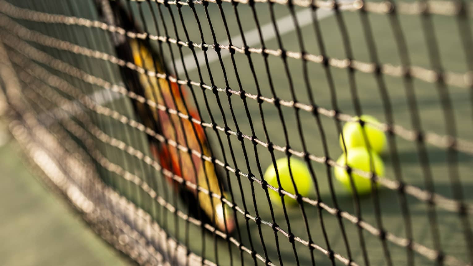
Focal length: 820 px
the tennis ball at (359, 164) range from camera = 45.4 inches.
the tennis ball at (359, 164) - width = 2.6 inches.
